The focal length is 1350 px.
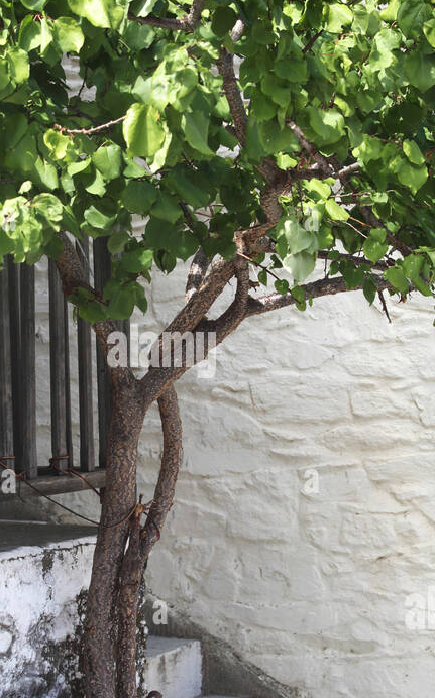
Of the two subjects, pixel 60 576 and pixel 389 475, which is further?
pixel 389 475

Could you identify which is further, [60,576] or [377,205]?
[60,576]

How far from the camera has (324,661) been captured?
496 centimetres

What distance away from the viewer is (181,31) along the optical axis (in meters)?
2.67

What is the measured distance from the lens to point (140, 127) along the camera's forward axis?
219 cm

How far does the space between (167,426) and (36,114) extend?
4.60 feet

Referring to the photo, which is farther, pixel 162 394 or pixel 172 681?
pixel 172 681

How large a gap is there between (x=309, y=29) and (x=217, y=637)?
3074 mm

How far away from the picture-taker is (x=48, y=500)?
5.41m

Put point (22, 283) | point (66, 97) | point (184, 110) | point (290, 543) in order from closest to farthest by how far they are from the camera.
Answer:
point (184, 110) → point (66, 97) → point (22, 283) → point (290, 543)

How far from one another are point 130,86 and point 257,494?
2752mm

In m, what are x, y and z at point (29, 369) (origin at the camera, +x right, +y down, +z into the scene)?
(-0.58, 0.06, 4.14)

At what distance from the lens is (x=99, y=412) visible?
4.57 metres

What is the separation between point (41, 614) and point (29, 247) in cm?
180

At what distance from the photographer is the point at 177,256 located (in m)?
2.98

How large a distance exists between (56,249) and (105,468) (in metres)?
1.44

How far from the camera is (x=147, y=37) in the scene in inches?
99.8

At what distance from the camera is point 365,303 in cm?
493

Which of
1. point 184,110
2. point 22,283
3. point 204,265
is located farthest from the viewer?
point 22,283

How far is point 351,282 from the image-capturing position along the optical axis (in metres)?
3.18

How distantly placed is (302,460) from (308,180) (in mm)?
2268

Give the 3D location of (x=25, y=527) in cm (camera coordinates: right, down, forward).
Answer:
(-64, 60, 449)

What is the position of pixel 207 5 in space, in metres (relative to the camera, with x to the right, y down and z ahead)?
(-0.02, -0.64, 2.54)
